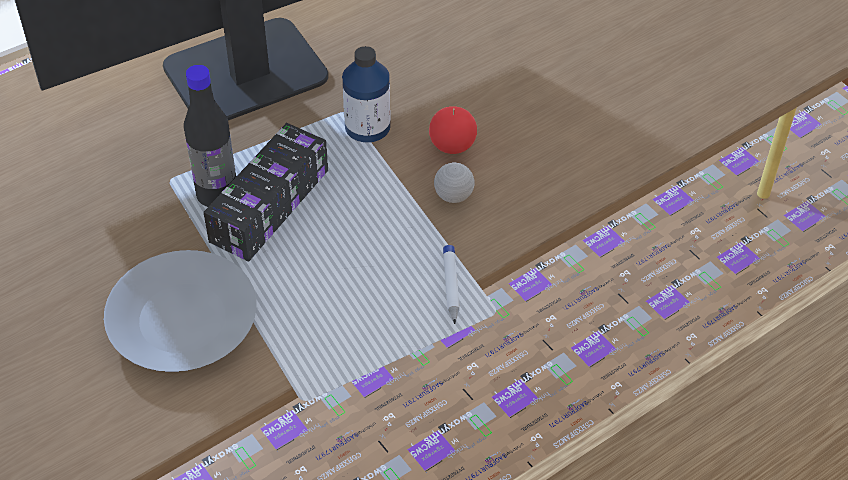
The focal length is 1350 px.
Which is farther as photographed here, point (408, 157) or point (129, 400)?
point (408, 157)

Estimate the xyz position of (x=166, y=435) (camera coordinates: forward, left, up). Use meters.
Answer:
(1.656, 0.317, -0.241)

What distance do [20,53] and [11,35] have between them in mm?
42

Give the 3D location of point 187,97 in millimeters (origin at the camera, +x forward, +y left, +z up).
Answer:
(2024, 356, 214)

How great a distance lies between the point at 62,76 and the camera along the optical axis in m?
1.895

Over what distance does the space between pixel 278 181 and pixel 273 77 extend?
27.3 cm

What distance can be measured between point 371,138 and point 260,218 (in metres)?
0.249

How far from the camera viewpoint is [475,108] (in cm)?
202.7

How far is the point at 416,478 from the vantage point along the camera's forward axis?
249.6cm

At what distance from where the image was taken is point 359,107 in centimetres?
192.6

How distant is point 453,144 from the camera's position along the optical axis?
1.926 m

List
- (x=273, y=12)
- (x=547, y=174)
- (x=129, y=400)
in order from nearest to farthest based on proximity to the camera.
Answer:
1. (x=129, y=400)
2. (x=547, y=174)
3. (x=273, y=12)

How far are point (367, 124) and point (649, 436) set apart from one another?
68.9 centimetres

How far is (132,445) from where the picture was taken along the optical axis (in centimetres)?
164.7

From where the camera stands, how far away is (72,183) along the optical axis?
6.311 feet

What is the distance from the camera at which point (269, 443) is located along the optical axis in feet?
8.339

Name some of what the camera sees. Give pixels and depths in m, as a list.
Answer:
- plate [180,310]: 1.775 m
- bottle [207,138]: 1.789 m

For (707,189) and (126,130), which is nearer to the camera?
(126,130)
